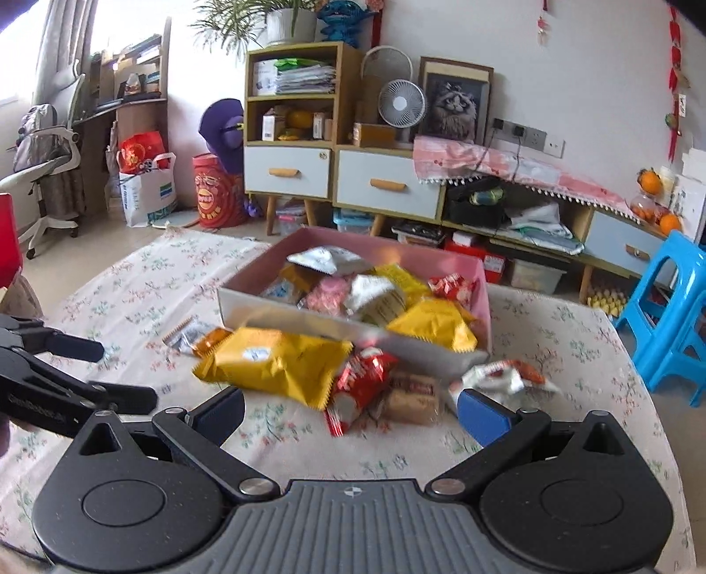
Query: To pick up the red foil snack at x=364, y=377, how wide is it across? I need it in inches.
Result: Looks like 1.1 in.
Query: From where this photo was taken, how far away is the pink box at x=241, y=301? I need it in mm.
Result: 288 mm.
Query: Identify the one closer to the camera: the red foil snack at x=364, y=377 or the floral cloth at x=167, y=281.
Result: The red foil snack is in front.
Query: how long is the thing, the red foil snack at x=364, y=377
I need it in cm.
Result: close to 7.3 cm
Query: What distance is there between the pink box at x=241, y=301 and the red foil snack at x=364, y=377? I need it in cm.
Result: Straight line: 13.6 cm.
